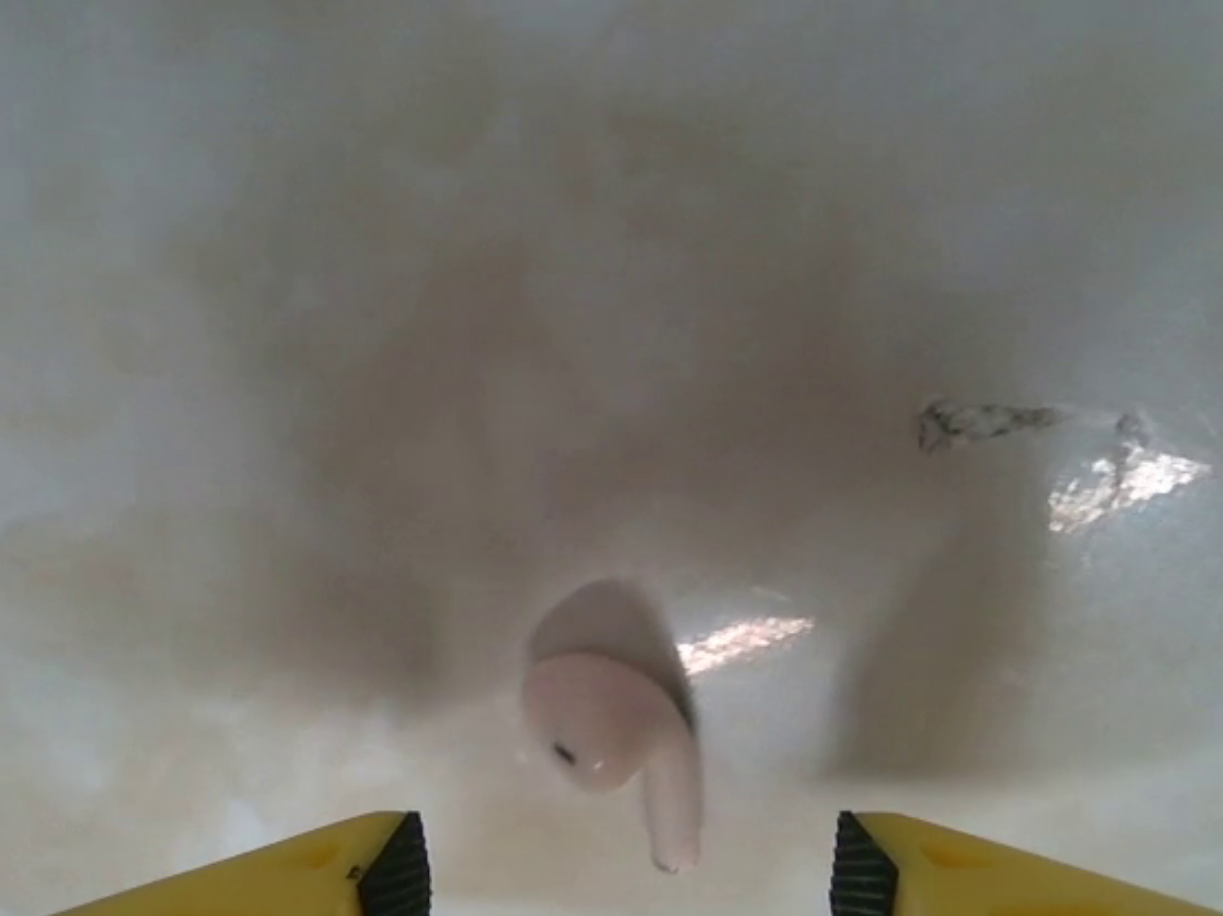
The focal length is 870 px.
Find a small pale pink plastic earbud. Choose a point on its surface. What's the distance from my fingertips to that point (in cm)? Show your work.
Where the fingertips would meet: pixel (633, 854), depth ≈ 9.3 cm
Small pale pink plastic earbud: pixel (599, 715), depth ≈ 9.9 cm
Forward = object depth − fingertip depth = 9.9 − 9.3 = 0.6 cm
Right of the fingertips ≈ -0.4 cm
Down from the fingertips ≈ -1.4 cm
Distance = √(forward² + right² + down²) = √(0.6² + (-0.4)² + (-1.4)²) = 1.6 cm
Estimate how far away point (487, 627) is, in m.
0.100
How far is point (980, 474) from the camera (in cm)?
8.3
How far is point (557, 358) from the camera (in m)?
0.084
